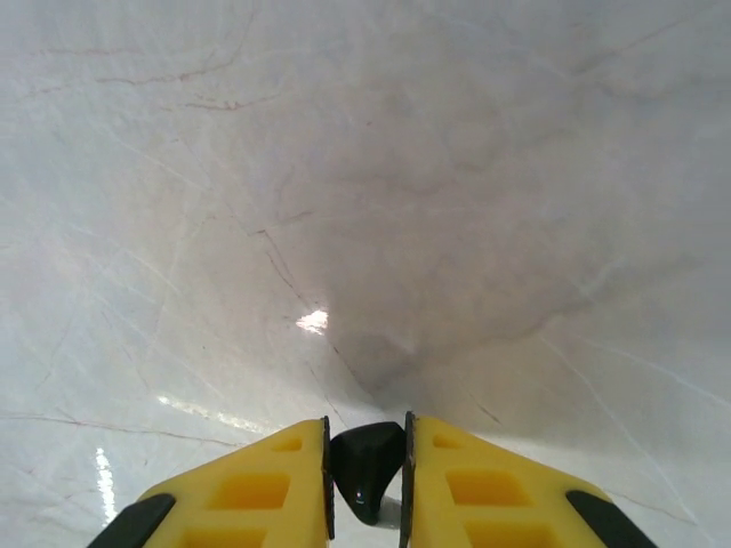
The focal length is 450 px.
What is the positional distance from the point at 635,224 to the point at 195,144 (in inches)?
3.11

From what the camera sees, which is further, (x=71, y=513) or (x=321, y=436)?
(x=71, y=513)

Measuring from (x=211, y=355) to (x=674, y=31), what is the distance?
0.10m

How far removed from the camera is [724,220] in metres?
0.07

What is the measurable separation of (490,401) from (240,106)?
0.07 meters

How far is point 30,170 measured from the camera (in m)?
0.10

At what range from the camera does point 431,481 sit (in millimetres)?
65

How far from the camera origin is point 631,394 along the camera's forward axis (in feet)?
0.28

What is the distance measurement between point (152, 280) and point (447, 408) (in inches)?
2.81

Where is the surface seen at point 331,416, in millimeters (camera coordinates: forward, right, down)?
(105, -7, 33)

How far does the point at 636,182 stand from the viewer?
0.07 m

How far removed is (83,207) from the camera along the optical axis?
0.10m

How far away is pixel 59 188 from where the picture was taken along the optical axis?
3.85 inches

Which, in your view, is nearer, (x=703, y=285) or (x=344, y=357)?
(x=703, y=285)

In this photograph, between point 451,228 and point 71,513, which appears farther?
point 71,513

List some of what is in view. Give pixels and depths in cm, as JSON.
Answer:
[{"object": "tiny glossy black earbud", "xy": [366, 462], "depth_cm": 8.6}, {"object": "pale marbled counter", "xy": [344, 172], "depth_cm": 8.0}]

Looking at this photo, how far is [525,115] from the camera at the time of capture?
70mm

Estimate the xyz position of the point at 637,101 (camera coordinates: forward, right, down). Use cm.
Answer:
(6.5, 4.1, -2.6)
